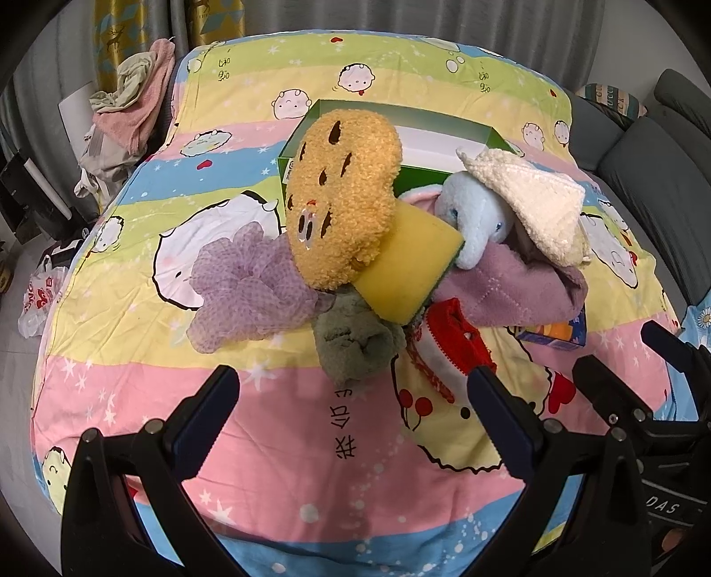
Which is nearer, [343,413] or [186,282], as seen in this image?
[343,413]

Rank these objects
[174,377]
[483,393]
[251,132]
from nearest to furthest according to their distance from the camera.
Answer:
[483,393] < [174,377] < [251,132]

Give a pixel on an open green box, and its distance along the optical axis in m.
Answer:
[444, 129], 0.341 m

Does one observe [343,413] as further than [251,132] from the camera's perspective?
No

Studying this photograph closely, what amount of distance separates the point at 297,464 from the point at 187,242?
0.24 m

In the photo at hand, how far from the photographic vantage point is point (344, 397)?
0.565ft

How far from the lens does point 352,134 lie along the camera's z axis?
0.426ft

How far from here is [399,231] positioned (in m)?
0.15

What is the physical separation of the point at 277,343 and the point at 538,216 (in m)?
0.20

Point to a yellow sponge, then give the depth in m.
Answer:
(409, 270), 0.147 m

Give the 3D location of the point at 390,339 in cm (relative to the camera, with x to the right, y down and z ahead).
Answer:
(2.0, 2.9, 16.0)

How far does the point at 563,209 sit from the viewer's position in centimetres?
14.2

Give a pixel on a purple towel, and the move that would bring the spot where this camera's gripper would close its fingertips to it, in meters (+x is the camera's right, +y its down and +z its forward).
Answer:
(510,292), offset (0.110, -0.033, 0.042)

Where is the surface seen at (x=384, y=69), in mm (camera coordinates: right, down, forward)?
(56, -450, 416)

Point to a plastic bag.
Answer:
(40, 292)

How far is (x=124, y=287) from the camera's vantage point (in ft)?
0.68

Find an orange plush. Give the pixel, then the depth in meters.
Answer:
(342, 195), 0.127 meters

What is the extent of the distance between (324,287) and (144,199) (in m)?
0.33

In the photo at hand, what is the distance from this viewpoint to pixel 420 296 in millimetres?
153

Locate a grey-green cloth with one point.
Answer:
[355,346]

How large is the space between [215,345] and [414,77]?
0.59 metres

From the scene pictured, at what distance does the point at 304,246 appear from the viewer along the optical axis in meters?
0.17

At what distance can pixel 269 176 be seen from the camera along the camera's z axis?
318 mm
